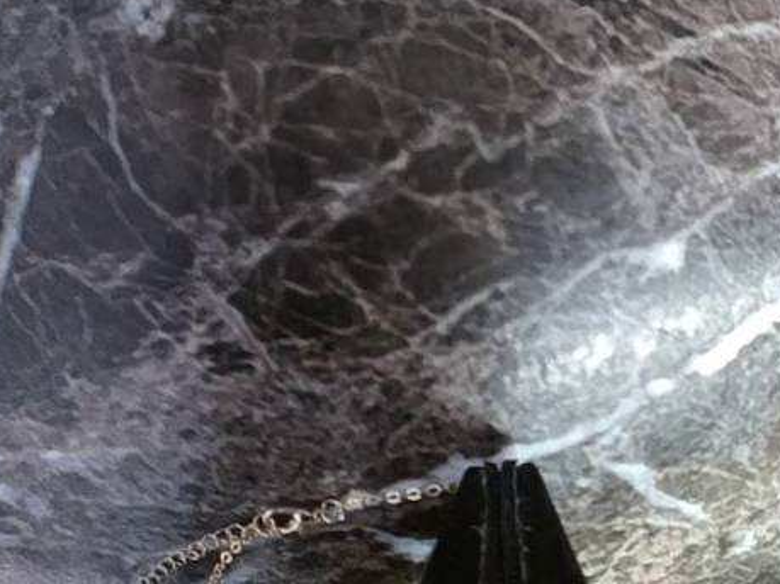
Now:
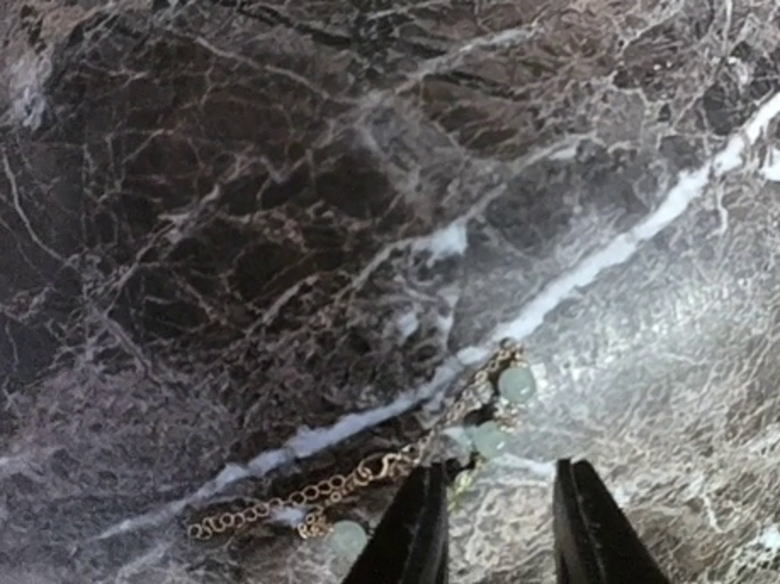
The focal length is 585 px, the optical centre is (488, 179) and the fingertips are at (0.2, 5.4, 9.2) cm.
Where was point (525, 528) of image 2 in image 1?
[655, 569]
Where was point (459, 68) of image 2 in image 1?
[708, 56]
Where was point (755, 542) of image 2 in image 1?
out of view
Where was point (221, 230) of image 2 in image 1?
[402, 210]
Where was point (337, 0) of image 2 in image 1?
out of view
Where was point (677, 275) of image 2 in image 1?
out of view
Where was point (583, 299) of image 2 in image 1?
[776, 335]
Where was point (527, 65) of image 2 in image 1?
[771, 66]
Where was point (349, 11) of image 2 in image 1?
out of view
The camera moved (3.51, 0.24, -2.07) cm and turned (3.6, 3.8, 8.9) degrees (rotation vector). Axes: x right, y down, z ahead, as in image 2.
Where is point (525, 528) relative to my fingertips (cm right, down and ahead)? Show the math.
Same point in image 1: (655, 569)
Lens distortion: too large to triangulate
Estimated depth ≈ 12.5 cm
Right of the camera ≈ 0.9 cm
Down from the camera ≈ 8.5 cm
Offset = (right, down, depth) - fingertips = (0.9, 8.5, 12.5) - (0.2, 5.4, 9.2) = (0.7, 3.1, 3.3) cm
Between the fingers? no
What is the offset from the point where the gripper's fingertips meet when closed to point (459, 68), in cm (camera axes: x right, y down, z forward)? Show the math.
Same point in image 1: (708, 56)
Lens distortion: large, but it mostly cancels out here
With the camera's turn undone = (708, 56) rotated by (-3.6, -3.8, -8.9) degrees = (644, 68)
Parallax in x = 644 - 459 = 185 px
Pixels from centre = 644 - 488 = 156 px
Depth = (focal length * move right - pixels from centre * move ahead) / parallax = (585 * 3.51 - 156 * (-2.07)) / 185 = (2053.35 - (-322.92)) / 185 = 2376.27 / 185 = 12.8 cm
Right of the camera = (x - centre x) * depth / focal length = (459 - 488) * 12.8 / 585 = -0.6 cm
Down from the camera = (y - centre y) * depth / focal length = (68 - 179) * 12.8 / 585 = -2.4 cm
Offset = (right, down, depth) - fingertips = (-0.6, -2.4, 12.8) - (0.2, 5.4, 9.2) = (-0.8, -7.8, 3.6) cm
Between the fingers? no
